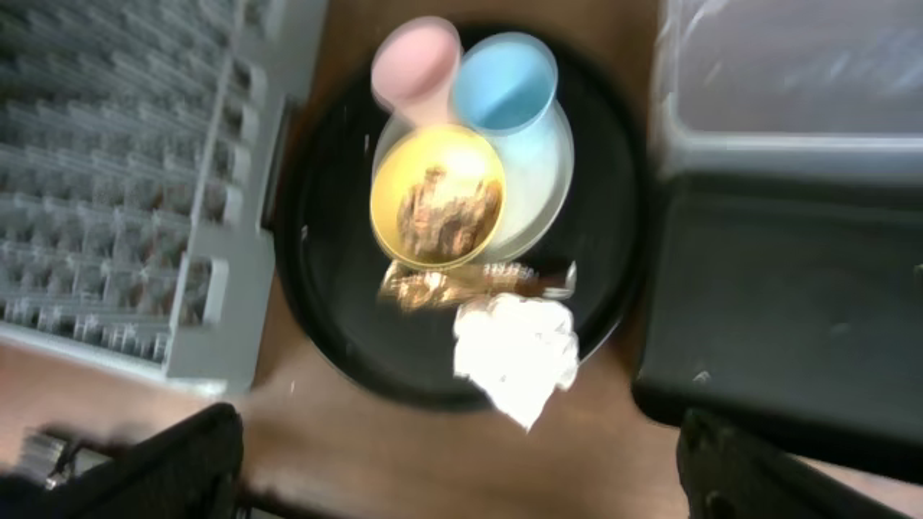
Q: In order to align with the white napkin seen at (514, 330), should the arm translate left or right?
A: Right.
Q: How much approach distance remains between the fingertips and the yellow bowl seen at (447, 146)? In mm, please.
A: About 338 mm.
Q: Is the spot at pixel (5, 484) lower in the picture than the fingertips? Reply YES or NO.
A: YES.
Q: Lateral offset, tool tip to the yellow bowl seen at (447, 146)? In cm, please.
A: Left 1.1 cm.
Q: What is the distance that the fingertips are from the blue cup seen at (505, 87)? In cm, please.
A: About 32.1 cm.
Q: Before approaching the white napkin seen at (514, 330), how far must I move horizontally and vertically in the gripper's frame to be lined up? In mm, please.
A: Right 40 mm, down 118 mm.
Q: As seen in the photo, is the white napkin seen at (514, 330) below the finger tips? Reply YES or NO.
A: NO.
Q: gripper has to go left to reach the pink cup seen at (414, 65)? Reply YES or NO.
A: YES.
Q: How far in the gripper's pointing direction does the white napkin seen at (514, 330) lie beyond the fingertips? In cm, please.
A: About 21.6 cm.
